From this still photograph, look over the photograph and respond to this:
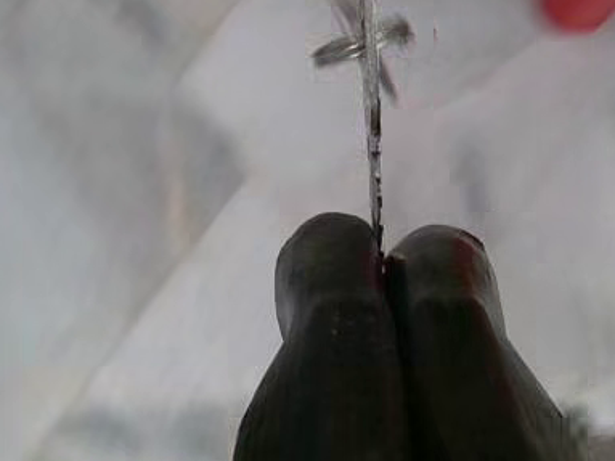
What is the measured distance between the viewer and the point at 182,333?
662 mm

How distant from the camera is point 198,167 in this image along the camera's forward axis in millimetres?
678

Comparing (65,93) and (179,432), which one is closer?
(179,432)

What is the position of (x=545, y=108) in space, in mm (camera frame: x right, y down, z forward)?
(238, -122, 639)

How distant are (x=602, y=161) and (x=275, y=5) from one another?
373 mm

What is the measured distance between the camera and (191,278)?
0.67 metres

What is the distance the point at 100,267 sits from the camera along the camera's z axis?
686 millimetres

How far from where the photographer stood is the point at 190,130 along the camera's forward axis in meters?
0.68

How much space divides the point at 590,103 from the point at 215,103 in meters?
0.38

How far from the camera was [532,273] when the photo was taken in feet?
2.05

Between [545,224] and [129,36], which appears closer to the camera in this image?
[545,224]

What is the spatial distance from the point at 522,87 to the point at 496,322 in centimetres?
62.3

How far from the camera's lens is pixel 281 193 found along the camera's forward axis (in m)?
0.66

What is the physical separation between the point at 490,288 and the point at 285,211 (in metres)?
0.58

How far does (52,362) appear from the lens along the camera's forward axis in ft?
2.24

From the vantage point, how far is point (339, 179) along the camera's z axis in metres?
0.66

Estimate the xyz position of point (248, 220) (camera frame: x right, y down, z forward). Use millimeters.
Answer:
(-60, -10, 665)

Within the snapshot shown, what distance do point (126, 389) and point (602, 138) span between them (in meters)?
0.54

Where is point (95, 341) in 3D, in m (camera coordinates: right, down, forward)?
(-0.218, 0.114, 0.675)

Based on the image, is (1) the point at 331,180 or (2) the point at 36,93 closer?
(1) the point at 331,180

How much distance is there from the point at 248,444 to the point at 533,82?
646 mm
